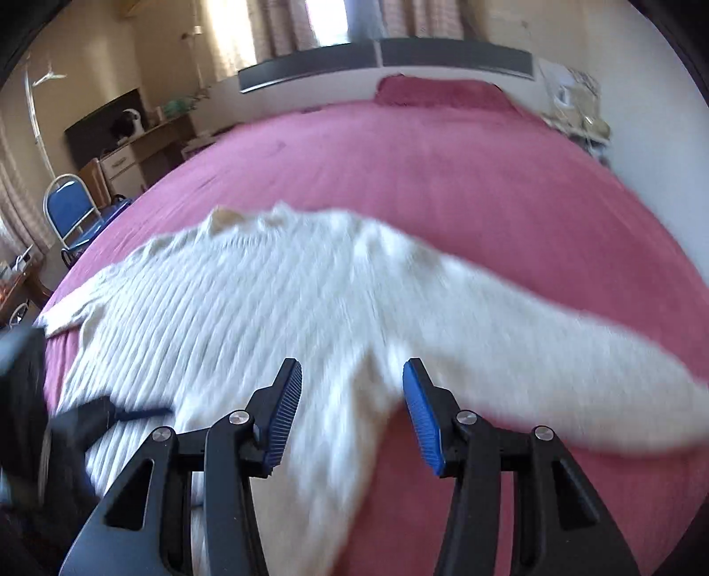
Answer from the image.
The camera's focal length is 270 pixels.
From the lens, the spot at pixel (x=311, y=85) is about 132.3 centimetres away.
The spot at pixel (x=231, y=165) lies at roughly 66.3 centimetres from the camera.
Comparing the spot at pixel (x=177, y=112) with the spot at pixel (x=322, y=387), the nearer to the camera is the spot at pixel (x=322, y=387).
Measured from the camera, the spot at pixel (x=442, y=523) is 11.8 centimetres away.
Along the camera's viewing axis, the spot at pixel (x=485, y=360) is 18.0 centimetres out.
The range from the camera to the spot at pixel (x=388, y=494) is 13.7 centimetres.
From the spot at pixel (x=442, y=523) to the spot at pixel (x=177, y=112) it is 249.3 centimetres.
